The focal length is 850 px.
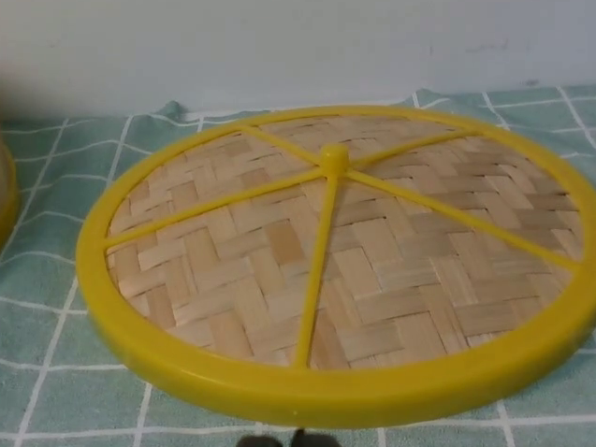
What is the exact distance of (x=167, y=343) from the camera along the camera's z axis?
33.4 centimetres

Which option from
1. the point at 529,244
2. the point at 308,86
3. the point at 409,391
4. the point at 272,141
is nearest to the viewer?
the point at 409,391

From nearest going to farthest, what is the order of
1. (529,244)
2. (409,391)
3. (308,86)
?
(409,391), (529,244), (308,86)

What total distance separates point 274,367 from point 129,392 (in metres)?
0.063

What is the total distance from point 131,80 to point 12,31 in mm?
81

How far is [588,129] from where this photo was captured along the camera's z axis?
52.4 cm

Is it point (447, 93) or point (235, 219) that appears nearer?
point (235, 219)

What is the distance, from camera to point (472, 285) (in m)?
0.352

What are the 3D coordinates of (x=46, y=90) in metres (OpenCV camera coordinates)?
(-0.169, -0.090, 0.567)

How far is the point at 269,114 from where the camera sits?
52.4 centimetres

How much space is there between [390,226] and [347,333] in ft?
0.250

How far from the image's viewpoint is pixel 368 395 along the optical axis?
0.302m

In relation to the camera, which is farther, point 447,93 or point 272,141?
point 447,93

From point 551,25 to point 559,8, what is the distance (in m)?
0.011

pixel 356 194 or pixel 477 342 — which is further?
pixel 356 194

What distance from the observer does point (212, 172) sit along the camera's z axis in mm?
449

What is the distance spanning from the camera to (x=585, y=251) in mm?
372

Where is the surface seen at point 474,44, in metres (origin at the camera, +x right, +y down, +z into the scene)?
(0.113, -0.115, 0.565)

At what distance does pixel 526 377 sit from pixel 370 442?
0.065 m

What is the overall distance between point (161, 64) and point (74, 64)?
5.8 cm

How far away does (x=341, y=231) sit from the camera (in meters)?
0.388

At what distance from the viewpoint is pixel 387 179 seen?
42.6 centimetres

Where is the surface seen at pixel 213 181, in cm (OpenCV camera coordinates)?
(-4.4, -2.2, 44.0)
